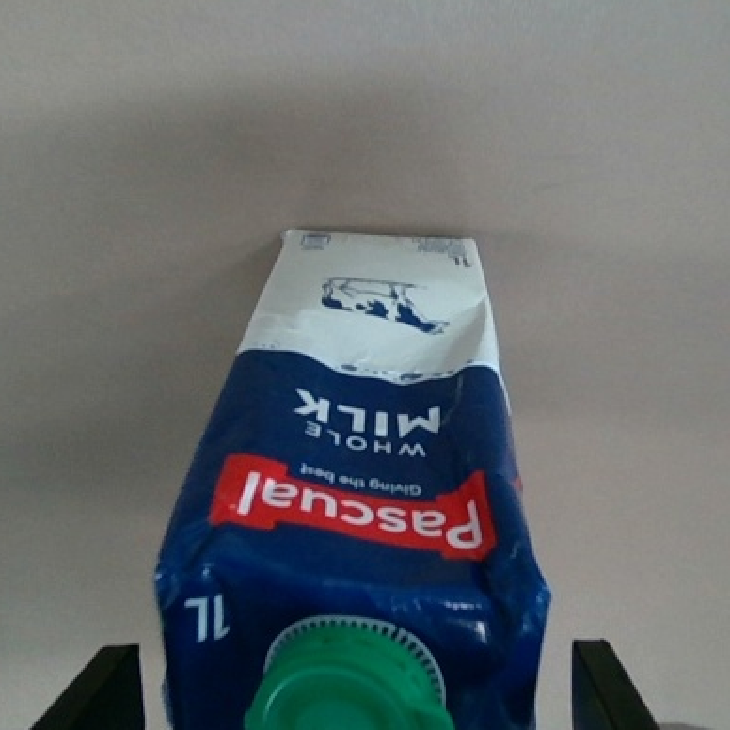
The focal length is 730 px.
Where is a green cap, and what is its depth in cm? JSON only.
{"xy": [349, 723], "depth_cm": 11.8}
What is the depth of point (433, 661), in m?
0.122
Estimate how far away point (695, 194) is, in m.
0.284
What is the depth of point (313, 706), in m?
0.118
